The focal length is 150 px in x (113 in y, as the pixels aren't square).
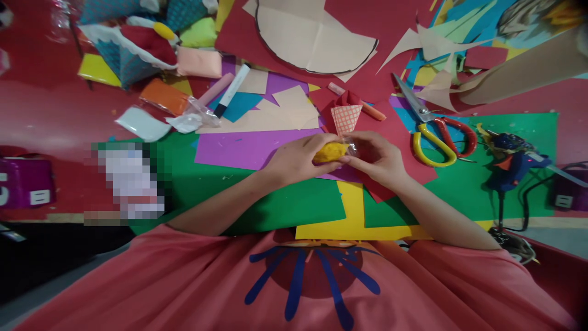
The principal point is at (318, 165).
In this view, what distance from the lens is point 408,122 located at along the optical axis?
26.1 centimetres

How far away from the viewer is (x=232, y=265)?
0.18 m

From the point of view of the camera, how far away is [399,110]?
259mm

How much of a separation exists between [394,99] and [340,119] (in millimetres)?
125

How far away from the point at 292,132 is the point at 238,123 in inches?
3.76

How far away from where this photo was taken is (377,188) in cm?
26.6

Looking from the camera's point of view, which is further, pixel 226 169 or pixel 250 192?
pixel 226 169

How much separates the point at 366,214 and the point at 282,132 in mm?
249

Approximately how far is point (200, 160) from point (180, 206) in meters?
0.12

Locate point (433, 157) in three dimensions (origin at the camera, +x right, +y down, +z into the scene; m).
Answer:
(0.213, -0.020, 0.270)

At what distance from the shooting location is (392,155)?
7.21 inches

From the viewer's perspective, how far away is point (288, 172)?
0.19 meters

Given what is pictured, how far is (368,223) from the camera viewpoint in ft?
0.90

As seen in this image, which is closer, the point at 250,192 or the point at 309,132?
the point at 250,192

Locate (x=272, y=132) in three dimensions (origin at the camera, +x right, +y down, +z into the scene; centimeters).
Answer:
(-7.9, -7.5, 25.3)

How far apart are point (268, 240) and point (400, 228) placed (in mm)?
246

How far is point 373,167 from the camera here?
19.4 cm

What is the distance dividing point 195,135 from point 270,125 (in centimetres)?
13.3

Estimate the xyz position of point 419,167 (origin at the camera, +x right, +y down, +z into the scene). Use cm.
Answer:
(18.5, 0.5, 26.6)

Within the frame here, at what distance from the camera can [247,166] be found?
0.25m
